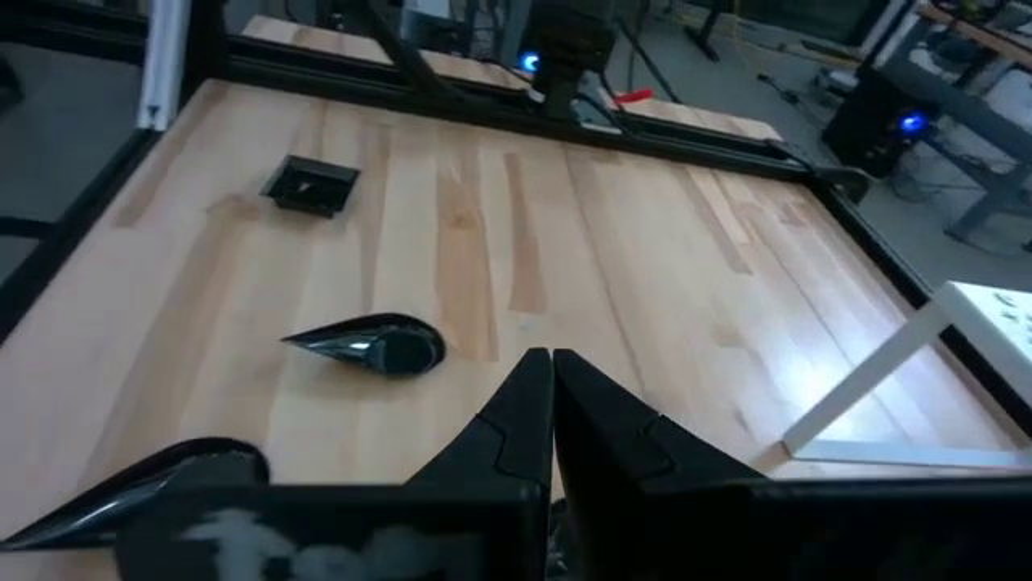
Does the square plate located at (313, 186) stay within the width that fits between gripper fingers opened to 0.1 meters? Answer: yes
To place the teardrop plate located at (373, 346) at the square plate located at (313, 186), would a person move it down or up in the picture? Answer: up
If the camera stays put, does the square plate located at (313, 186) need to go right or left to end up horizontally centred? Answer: right
